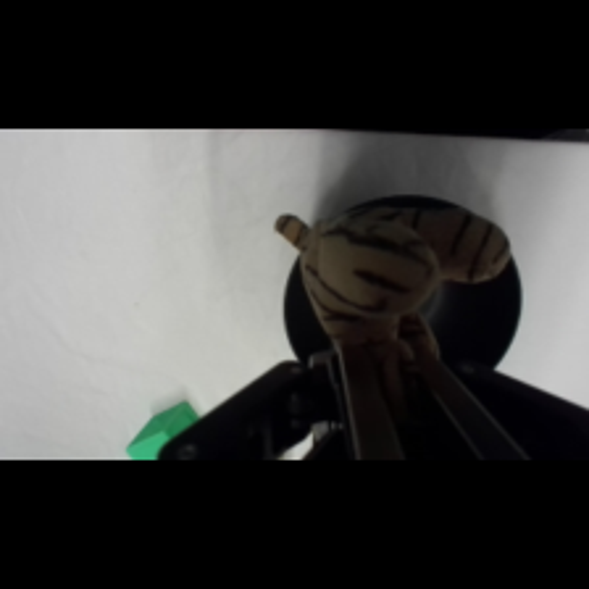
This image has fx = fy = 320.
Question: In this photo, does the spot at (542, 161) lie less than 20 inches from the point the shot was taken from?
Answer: yes

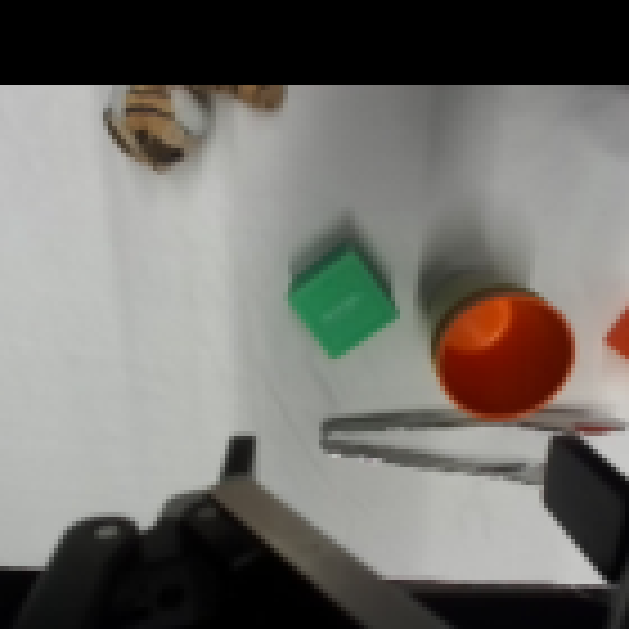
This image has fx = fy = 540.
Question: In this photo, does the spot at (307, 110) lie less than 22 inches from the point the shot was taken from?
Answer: yes

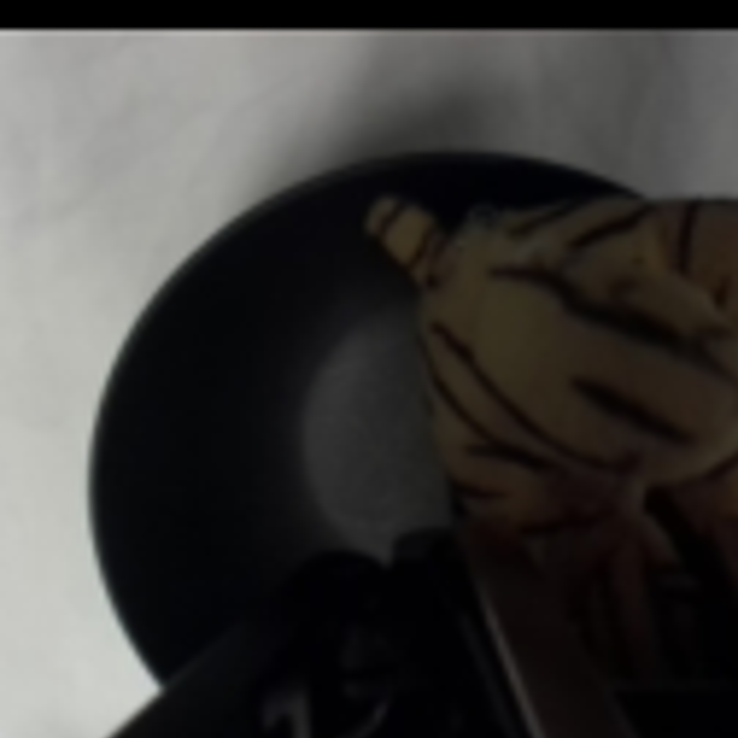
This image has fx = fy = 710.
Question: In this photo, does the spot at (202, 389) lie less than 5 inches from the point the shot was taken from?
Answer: no

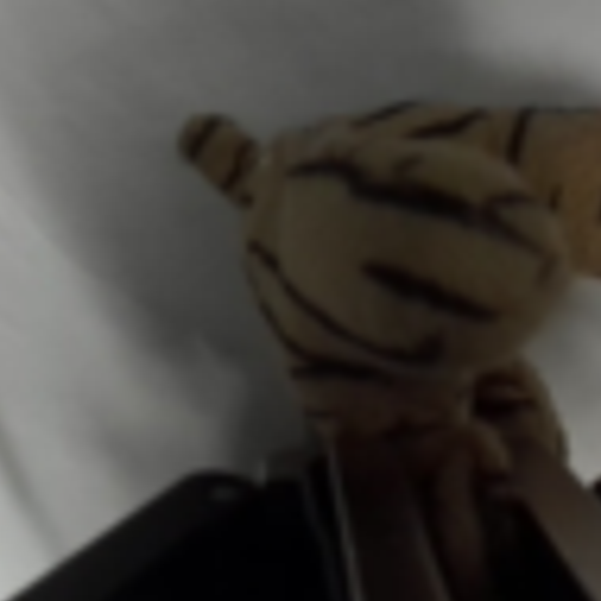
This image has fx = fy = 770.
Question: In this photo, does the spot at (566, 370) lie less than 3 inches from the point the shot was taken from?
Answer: no

